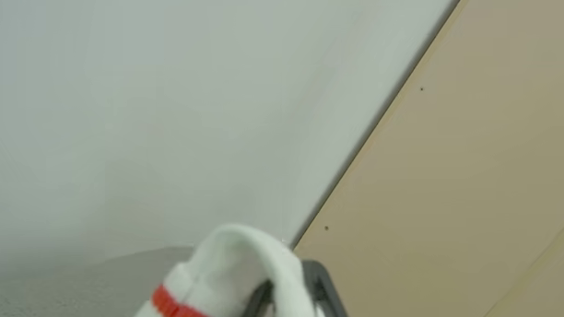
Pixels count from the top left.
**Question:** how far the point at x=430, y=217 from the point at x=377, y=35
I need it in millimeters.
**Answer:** Estimated: 413 mm.

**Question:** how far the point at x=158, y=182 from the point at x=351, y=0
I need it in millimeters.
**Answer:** Estimated: 492 mm.

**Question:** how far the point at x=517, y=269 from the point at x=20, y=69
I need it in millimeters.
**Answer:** Estimated: 872 mm.

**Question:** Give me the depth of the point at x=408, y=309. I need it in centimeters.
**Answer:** Depth: 88.1 cm.

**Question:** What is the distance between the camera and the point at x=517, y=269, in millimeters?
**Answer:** 854 mm or so.

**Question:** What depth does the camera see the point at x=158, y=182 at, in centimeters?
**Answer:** Estimated at 71.4 cm.

